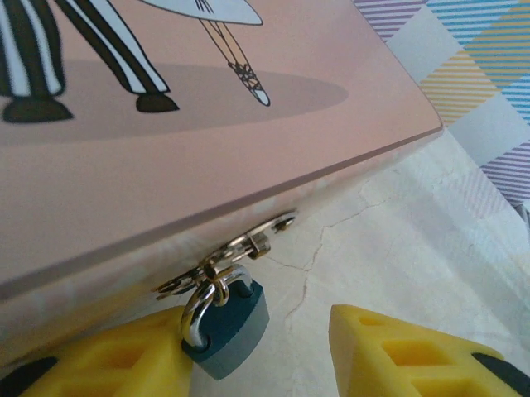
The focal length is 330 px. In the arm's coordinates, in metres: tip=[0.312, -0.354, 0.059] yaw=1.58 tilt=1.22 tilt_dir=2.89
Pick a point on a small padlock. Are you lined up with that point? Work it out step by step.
Small padlock: pixel (233, 327)
Where the gripper would land, going straight down: (263, 322)
Gap right in the picture ≈ -0.015 m
Gap up in the picture ≈ -0.006 m
Picture right, in the arm's axes = (cos(yaw), sin(yaw)) = (cos(1.58), sin(1.58)) = (-0.009, 1.000)
Picture up, in the arm's axes = (-sin(yaw), cos(yaw)) = (-1.000, -0.009)
Move = gap right × picture right + gap up × picture up = -0.015 × (-0.009, 1.000) + (-0.006) × (-1.000, -0.009) = (0.006, -0.015) m
Goal = tip + move = (0.312, -0.354) + (0.006, -0.015) = (0.318, -0.369) m
Distance to move = √(0.006² + (-0.015)²) = 0.016 m
Lined up (within 0.02 m)? 0.016 < 0.02, so yes
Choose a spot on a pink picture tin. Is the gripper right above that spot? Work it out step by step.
Pink picture tin: pixel (208, 165)
Where the gripper would land, going straight down: (263, 322)
Gap right in the picture ≈ -0.040 m
Gap up in the picture ≈ 0.005 m
Picture right, in the arm's axes = (cos(yaw), sin(yaw)) = (cos(1.58), sin(1.58)) = (-0.009, 1.000)
Picture up, in the arm's axes = (-sin(yaw), cos(yaw)) = (-1.000, -0.009)
Move = gap right × picture right + gap up × picture up = -0.040 × (-0.009, 1.000) + 0.005 × (-1.000, -0.009) = (-0.005, -0.040) m
Goal = tip + move = (0.312, -0.354) + (-0.005, -0.040) = (0.307, -0.394) m
Distance to move = √((-0.005)² + (-0.040)²) = 0.040 m
Lined up (within 0.02 m)? 0.040 ≥ 0.02, so no
